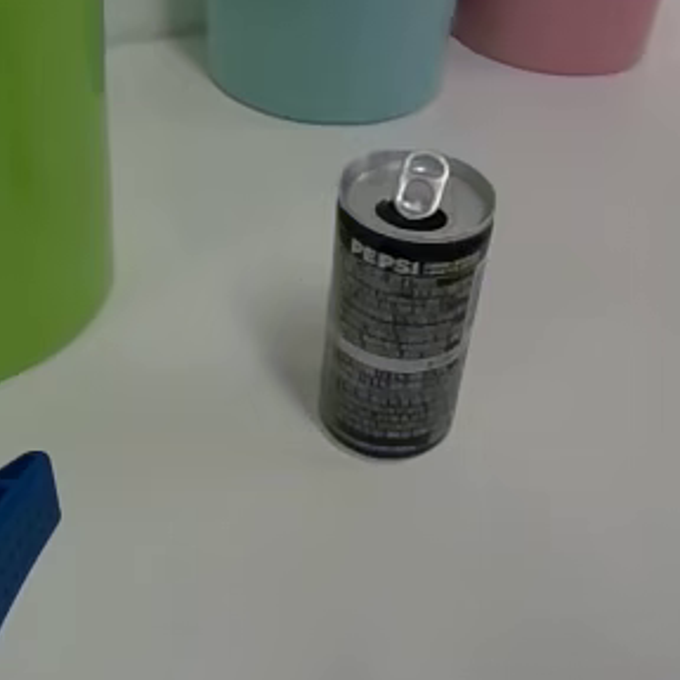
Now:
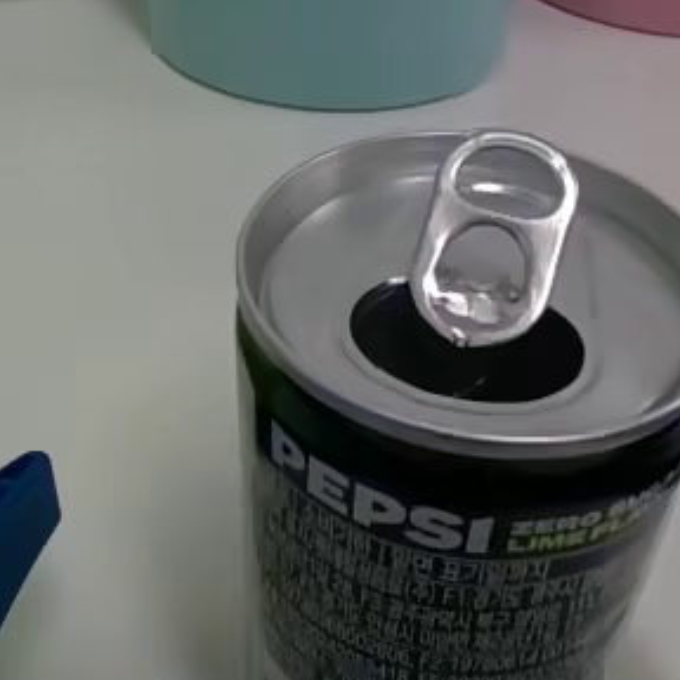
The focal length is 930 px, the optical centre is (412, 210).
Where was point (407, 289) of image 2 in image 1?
[392, 201]
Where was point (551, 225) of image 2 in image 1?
[440, 181]
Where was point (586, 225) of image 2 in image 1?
[453, 180]
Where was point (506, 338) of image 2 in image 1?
[424, 217]
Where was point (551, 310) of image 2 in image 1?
[438, 209]
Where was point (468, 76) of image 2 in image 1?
[416, 101]
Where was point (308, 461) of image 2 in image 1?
[364, 248]
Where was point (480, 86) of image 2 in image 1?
[424, 107]
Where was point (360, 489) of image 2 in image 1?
[380, 255]
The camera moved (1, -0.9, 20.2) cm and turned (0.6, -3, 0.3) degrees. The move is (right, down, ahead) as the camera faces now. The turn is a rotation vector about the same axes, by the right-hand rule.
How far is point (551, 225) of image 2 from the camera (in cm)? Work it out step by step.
Match in image 1: (440, 181)
Lens distortion: small
Corrected for the turn = (440, 181) rotated by (-0.6, 3, -0.3) degrees = (489, 190)
Shift in x = 489 − 551 = -62 px
Pixels from centre = 489 − 412 = 77 px
Depth = (focal length × move right − pixels from centre × move ahead) / shift = (930 × 1 − 77 × 20.2) / (-62) = (930 − 1555.4) / (-62) = -625.4 / (-62) = 10.1 cm
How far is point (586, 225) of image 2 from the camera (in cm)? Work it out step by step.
Match in image 1: (453, 180)
Lens distortion: small
Corrected for the turn = (453, 180) rotated by (-0.6, 3, -0.3) degrees = (502, 189)
Shift in x = 502 − 586 = -84 px
Pixels from centre = 502 − 412 = 90 px
Depth = (focal length × move right − pixels from centre × move ahead) / shift = (930 × 1 − 90 × 20.2) / (-84) = (930 − 1818) / (-84) = -888 / (-84) = 10.6 cm
